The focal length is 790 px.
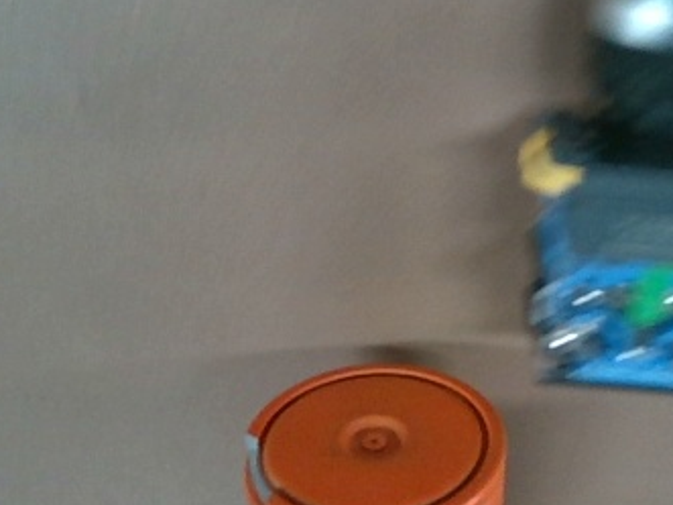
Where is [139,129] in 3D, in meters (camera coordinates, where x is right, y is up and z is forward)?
(-0.036, 0.023, 0.153)

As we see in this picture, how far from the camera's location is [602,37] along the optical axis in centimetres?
11.5

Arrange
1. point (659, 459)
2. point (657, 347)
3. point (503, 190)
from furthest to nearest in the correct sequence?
point (659, 459), point (503, 190), point (657, 347)

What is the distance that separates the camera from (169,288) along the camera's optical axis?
0.547ft

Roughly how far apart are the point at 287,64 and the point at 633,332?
77mm

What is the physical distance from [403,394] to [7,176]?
88mm

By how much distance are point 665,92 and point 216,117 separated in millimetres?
80

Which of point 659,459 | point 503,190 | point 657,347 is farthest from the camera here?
point 659,459

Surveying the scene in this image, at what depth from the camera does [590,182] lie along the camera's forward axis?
11.7cm

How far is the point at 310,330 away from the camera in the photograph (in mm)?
166

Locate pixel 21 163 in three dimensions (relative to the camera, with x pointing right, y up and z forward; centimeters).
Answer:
(-6.0, 1.7, 16.0)

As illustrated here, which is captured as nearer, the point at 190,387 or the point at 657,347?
the point at 657,347

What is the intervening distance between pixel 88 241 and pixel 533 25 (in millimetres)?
96

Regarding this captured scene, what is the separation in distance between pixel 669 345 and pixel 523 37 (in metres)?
0.059

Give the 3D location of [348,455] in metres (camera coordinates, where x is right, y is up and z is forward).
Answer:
(0.002, -0.034, 0.131)

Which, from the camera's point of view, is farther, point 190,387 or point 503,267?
point 190,387

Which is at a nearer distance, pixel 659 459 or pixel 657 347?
pixel 657 347

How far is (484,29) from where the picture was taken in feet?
0.448

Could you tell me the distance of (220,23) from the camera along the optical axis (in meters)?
0.143

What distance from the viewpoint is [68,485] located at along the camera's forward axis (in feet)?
0.633

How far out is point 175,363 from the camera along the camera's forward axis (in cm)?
17.4

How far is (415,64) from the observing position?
0.462 ft

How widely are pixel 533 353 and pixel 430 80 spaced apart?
2.39 inches
